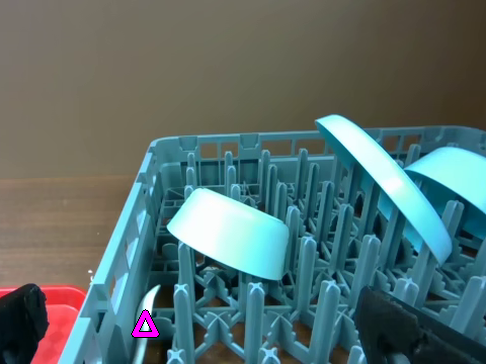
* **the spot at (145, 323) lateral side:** left
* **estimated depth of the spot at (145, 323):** 26.9 cm
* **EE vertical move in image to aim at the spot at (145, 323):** down
